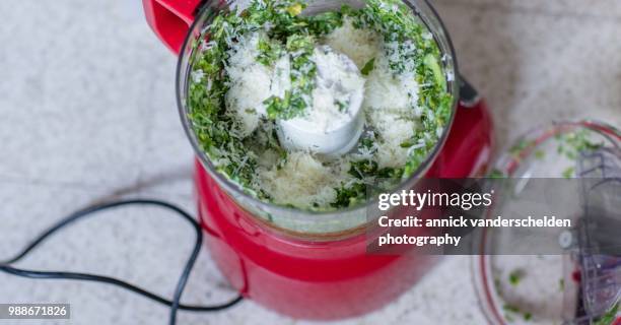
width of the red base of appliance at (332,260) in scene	7 in.
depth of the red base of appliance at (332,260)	29 in.
